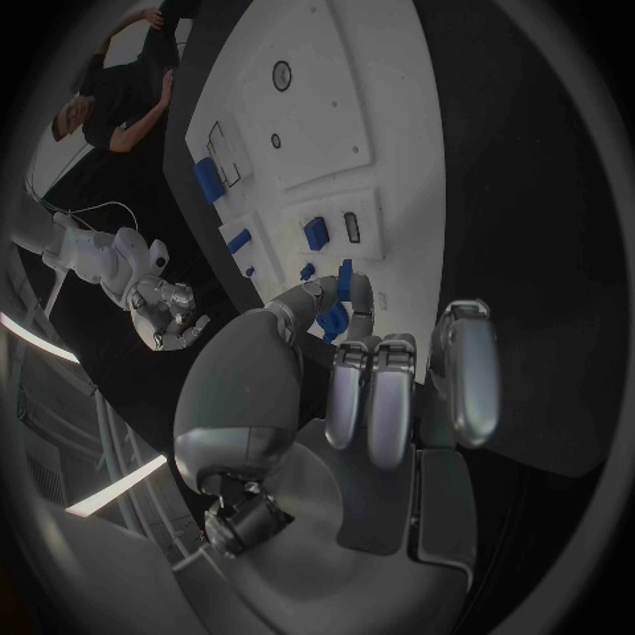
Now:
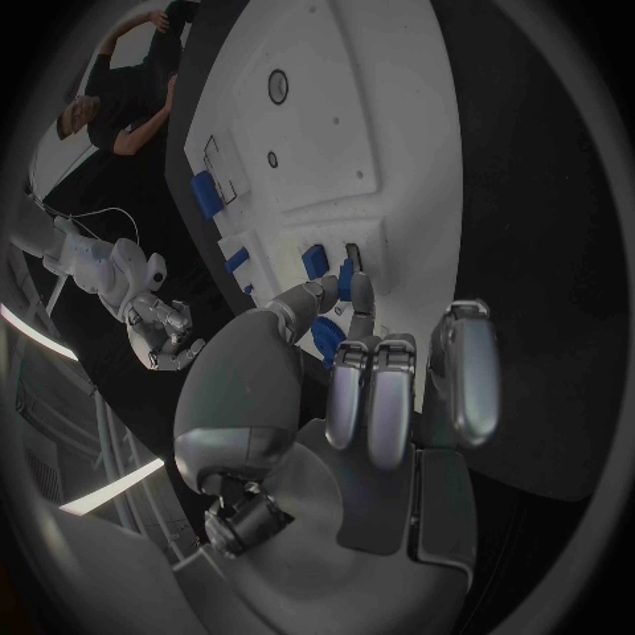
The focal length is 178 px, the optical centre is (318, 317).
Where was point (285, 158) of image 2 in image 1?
[287, 139]
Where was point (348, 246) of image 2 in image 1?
[346, 216]
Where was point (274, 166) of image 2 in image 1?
[277, 146]
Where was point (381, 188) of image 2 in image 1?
[375, 160]
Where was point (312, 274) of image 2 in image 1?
[313, 244]
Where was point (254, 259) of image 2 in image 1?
[256, 240]
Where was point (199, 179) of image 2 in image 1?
[200, 166]
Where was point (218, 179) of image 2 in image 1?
[222, 163]
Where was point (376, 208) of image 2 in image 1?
[370, 179]
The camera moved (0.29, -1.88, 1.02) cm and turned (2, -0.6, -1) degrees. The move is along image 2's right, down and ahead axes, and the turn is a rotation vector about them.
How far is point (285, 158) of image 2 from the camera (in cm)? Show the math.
Same point in image 1: (287, 139)
Lens distortion: too large to triangulate
Estimated depth ≈ 11.4 cm
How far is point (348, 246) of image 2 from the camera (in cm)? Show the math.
Same point in image 1: (346, 216)
Lens distortion: too large to triangulate
Estimated depth ≈ 12.7 cm
